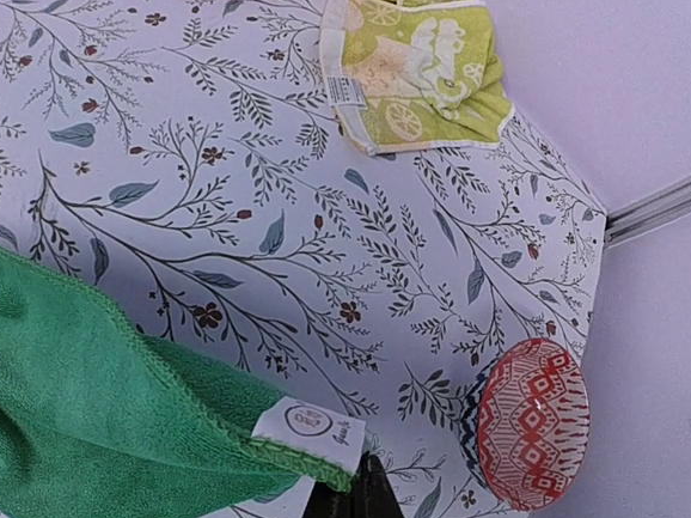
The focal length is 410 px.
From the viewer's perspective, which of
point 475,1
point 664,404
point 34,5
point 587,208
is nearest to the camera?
point 34,5

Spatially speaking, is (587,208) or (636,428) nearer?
(636,428)

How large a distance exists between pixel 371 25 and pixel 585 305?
0.357 meters

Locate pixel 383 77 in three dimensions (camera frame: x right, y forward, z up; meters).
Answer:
(0.033, 0.337, 0.162)

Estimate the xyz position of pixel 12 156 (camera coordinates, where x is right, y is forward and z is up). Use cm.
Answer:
(-21.4, 19.6, 6.7)

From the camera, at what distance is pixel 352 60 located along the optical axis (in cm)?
31.5

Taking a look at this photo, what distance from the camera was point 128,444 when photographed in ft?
0.529

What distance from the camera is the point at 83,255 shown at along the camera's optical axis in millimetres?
202

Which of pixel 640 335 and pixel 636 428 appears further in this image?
pixel 640 335

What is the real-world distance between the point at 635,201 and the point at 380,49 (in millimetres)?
390

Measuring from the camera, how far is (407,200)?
1.014 feet

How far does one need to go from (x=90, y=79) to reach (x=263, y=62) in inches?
5.33

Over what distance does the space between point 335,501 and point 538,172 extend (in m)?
0.415

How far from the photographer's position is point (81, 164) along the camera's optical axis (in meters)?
0.216

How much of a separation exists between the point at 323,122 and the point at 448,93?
118mm

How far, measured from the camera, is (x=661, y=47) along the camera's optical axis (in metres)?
0.290

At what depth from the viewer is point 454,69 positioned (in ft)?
1.167

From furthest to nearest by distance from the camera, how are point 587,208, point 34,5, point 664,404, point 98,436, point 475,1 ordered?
point 587,208
point 475,1
point 664,404
point 34,5
point 98,436

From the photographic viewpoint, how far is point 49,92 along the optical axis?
216 millimetres

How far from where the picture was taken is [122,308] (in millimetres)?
205

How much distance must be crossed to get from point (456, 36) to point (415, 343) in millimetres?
308

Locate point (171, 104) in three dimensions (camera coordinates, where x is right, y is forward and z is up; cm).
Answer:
(-12.1, 25.3, 10.7)
